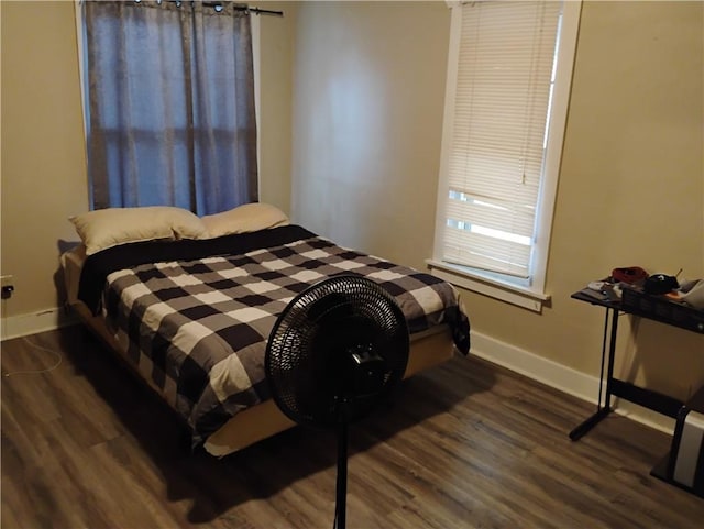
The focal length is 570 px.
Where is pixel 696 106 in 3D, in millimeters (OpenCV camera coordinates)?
(1465, -673, 2432)

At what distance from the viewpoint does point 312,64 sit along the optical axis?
4.20 m

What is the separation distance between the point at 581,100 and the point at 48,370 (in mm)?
3054

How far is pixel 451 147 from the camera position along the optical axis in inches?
133

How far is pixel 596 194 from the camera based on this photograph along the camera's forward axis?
9.20 ft

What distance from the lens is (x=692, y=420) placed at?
2.17 metres

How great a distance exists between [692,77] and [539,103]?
70cm

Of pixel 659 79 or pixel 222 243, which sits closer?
pixel 659 79

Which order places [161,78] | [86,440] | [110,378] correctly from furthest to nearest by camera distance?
[161,78] > [110,378] > [86,440]

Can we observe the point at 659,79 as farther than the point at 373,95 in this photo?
No

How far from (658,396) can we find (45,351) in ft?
10.6

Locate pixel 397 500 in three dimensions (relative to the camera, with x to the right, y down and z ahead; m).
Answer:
(0.17, 0.90, 2.18)

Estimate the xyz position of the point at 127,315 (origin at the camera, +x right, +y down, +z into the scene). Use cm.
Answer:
(-101, 23, 257)

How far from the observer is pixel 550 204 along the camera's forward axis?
297cm

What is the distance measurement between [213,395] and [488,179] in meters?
1.98

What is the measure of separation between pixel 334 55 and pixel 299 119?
588mm

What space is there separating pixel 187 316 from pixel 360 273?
0.97 m

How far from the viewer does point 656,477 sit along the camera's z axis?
2.38 m

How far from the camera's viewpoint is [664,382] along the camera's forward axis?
2701 mm

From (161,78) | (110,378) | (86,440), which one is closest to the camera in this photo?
(86,440)

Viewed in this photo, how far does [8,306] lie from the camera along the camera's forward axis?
3361 millimetres

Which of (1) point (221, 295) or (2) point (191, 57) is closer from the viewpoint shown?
(1) point (221, 295)

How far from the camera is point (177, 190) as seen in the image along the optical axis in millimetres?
3805
